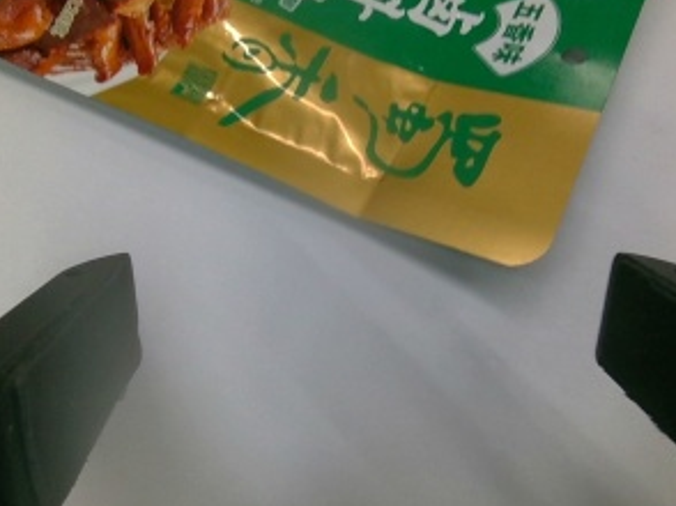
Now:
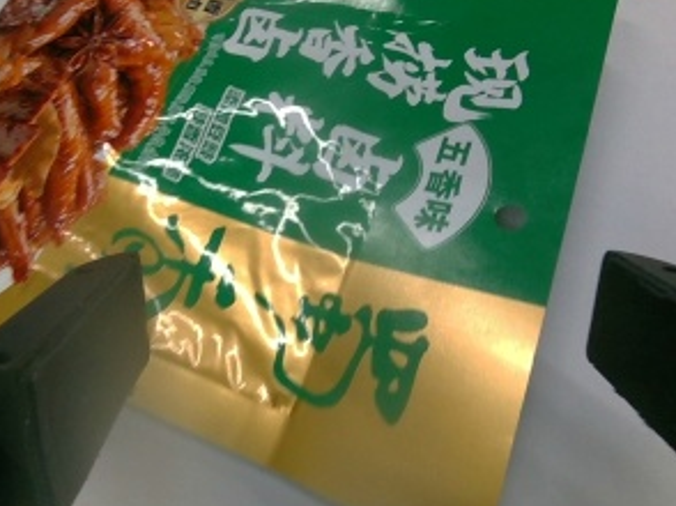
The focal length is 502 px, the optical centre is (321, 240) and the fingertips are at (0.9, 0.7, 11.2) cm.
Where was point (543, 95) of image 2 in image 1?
out of view
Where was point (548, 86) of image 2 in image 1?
out of view
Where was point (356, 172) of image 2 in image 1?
[443, 21]
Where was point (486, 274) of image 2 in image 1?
[551, 92]
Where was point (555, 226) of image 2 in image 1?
[612, 63]
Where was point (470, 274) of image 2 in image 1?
[537, 92]
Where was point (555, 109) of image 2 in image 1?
out of view
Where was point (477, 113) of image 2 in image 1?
out of view
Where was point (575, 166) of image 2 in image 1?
[632, 25]
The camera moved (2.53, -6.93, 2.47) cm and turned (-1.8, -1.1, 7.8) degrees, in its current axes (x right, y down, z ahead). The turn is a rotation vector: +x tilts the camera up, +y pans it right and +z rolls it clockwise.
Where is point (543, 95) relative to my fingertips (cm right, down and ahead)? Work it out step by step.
Match in image 1: out of view, so can't triangulate
Estimated depth ≈ 14.5 cm
Right of the camera = (x − centre x) × depth / focal length = (543 − 321) × 14.5 / 502 = 6.4 cm
Down from the camera = (y − centre y) × depth / focal length = (95 − 240) × 14.5 / 502 = -4.2 cm
From the fingertips = (right, down, depth) − fingertips = (6.4, -4.2, 14.5) − (0.9, 0.7, 11.2) = (5.5, -4.9, 3.3) cm
Between the fingers? no
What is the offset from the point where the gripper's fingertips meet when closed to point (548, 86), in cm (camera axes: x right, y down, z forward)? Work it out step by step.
Match in image 1: out of view, so can't triangulate
Estimated depth ≈ 14.6 cm
Right of the camera = (x − centre x) × depth / focal length = (548 − 321) × 14.6 / 502 = 6.6 cm
Down from the camera = (y − centre y) × depth / focal length = (86 − 240) × 14.6 / 502 = -4.5 cm
From the fingertips = (right, down, depth) − fingertips = (6.6, -4.5, 14.6) − (0.9, 0.7, 11.2) = (5.7, -5.2, 3.4) cm
Between the fingers? no
